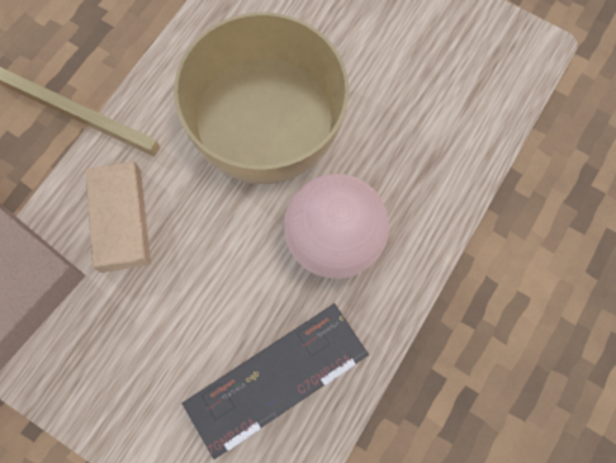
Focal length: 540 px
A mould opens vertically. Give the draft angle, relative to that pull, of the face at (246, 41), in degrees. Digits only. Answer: 9
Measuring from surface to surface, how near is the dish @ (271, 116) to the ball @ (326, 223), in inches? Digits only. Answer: 0.5
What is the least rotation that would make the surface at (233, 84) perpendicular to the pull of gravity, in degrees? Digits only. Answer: 0
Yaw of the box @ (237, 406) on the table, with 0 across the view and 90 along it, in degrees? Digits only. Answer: 33
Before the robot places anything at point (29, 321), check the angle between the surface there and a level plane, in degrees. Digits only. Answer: 90
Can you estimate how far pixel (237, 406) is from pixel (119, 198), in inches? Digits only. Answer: 6.5
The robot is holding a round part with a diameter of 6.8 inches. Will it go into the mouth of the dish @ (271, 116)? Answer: no
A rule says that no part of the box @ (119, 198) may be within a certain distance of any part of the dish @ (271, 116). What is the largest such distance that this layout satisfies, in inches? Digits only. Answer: 1.7
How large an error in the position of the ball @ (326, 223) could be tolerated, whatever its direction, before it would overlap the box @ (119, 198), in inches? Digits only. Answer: 3.8
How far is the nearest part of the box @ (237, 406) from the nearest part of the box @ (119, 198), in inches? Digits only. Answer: 3.7
